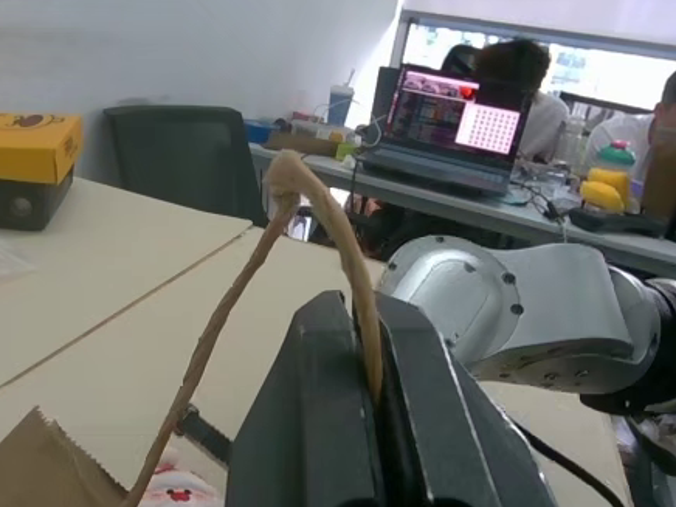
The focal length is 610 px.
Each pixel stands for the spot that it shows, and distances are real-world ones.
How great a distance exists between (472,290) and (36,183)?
2.037ft

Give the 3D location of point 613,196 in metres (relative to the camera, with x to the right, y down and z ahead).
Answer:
(0.563, -0.118, 1.304)

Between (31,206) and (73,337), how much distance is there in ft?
0.967

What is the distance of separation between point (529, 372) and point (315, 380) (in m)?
0.228

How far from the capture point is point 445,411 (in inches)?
2.55

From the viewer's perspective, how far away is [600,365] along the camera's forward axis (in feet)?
0.913

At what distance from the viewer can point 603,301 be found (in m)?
0.273

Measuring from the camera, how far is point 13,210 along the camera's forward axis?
711 millimetres

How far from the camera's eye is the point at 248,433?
0.070 meters

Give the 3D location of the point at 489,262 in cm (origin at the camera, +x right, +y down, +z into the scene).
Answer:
(6.7, 0.4, 27.9)

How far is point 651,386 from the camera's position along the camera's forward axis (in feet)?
0.991

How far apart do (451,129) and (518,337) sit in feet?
4.066

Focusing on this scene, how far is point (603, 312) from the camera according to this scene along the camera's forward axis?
269mm

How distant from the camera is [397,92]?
1.442 m

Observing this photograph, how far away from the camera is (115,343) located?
0.499 m

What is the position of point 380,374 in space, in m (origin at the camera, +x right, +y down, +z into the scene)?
(0.005, 0.014, 0.071)

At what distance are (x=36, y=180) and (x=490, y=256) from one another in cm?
61.3
